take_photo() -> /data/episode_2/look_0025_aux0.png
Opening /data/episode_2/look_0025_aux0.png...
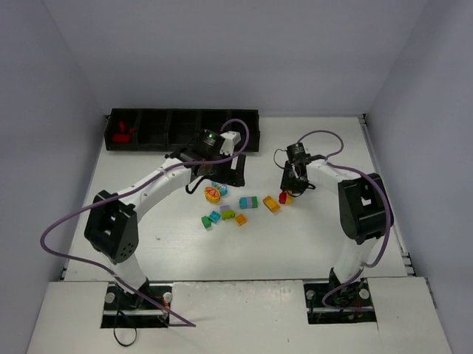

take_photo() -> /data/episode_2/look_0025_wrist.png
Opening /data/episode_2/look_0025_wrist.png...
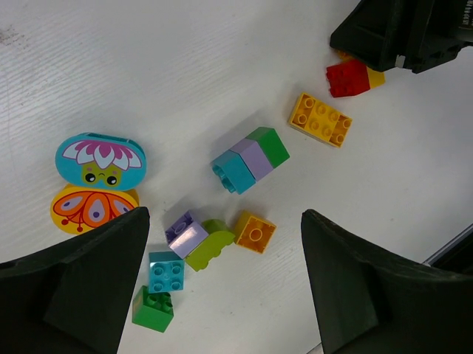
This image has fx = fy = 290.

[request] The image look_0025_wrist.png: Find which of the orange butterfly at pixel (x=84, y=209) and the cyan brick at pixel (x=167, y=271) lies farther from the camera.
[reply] the cyan brick
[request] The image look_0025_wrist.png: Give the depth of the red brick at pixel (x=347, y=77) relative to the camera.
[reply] around 27.1cm
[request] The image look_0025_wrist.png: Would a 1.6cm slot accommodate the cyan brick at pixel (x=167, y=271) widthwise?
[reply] nope
